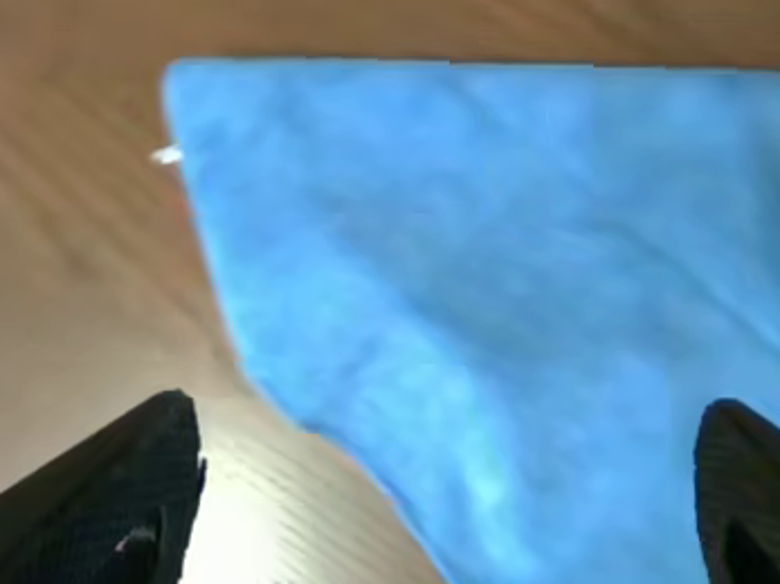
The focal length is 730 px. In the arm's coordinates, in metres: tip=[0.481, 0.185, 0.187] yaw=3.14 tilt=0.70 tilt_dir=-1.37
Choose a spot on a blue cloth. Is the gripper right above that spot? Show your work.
Blue cloth: pixel (542, 254)
Going straight down, the gripper lands at: (527, 405)
Offset right in the image ~ 0.008 m
Offset up in the image ~ 0.057 m
Image right, in the arm's axes = (cos(yaw), sin(yaw)) = (cos(3.14), sin(3.14)) = (-1.000, 0.002)
Image up, in the arm's axes = (-sin(yaw), cos(yaw)) = (-0.002, -1.000)
Move = offset right * image right + offset up * image up = 0.008 * (-1.000, 0.002) + 0.057 * (-0.002, -1.000) = (-0.008, -0.057) m
Goal = tip + move = (0.481, 0.185) + (-0.008, -0.057) = (0.473, 0.128) m
Distance to move = sqrt((-0.008)**2 + (-0.057)**2) = 0.058 m
Lined up (within 0.02 m)? 0.058 >= 0.02, so no
